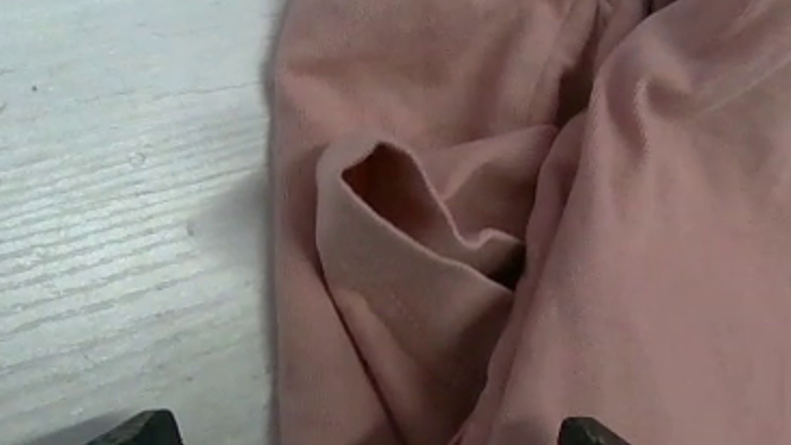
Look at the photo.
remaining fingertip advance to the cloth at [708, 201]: 5.4 cm
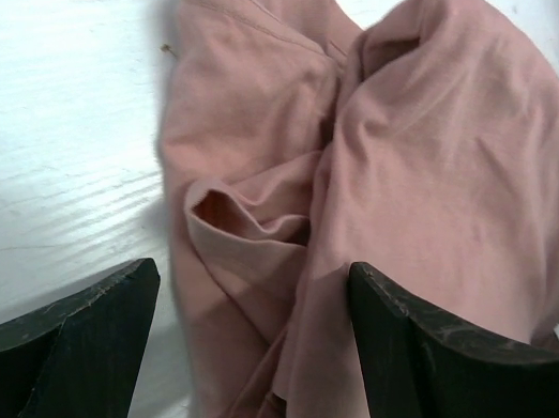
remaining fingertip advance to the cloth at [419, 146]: 5.4 cm
